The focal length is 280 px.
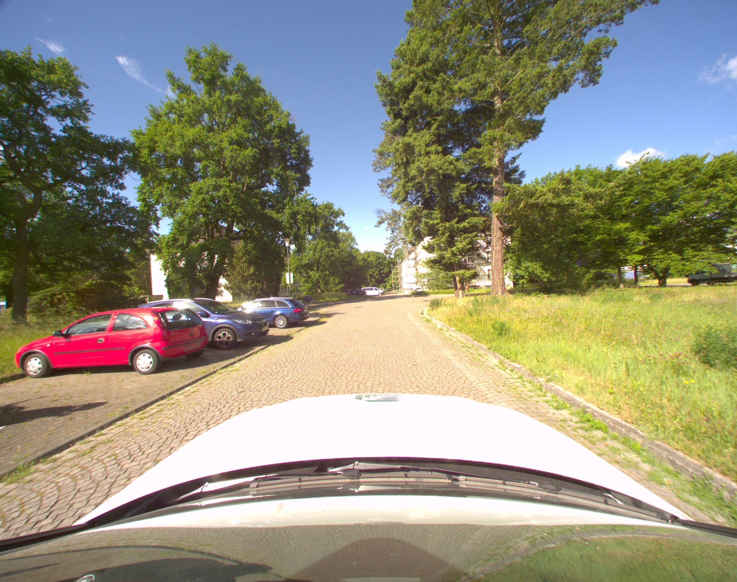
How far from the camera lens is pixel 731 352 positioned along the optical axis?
3718mm

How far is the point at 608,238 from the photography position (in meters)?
22.1

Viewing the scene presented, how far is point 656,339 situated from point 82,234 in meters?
27.9

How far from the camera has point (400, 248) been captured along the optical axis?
2292cm

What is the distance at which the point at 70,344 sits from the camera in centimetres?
608

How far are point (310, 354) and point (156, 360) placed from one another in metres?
3.31

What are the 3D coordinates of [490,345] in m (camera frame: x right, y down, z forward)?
(2.76, 1.30, 6.53)

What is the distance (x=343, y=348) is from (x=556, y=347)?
16.0 feet

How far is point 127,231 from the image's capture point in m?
17.6

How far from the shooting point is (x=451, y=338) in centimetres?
861

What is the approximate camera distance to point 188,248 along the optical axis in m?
31.2

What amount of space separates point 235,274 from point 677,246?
5346 centimetres

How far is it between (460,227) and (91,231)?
2574 centimetres

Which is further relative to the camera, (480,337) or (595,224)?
(595,224)

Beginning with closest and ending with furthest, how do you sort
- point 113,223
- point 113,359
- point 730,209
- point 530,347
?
1. point 530,347
2. point 113,359
3. point 113,223
4. point 730,209

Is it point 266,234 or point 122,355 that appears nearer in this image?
point 122,355

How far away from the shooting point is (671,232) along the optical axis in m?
25.4

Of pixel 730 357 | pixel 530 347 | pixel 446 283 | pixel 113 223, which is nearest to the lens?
pixel 730 357

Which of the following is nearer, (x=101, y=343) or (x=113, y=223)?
(x=101, y=343)

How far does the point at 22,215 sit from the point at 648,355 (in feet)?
91.8

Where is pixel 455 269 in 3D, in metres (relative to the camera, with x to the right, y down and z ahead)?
(6.10, -1.44, 20.68)

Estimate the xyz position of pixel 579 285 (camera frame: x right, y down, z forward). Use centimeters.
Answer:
(1751, -35, 2351)

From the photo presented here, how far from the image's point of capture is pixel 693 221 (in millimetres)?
21302
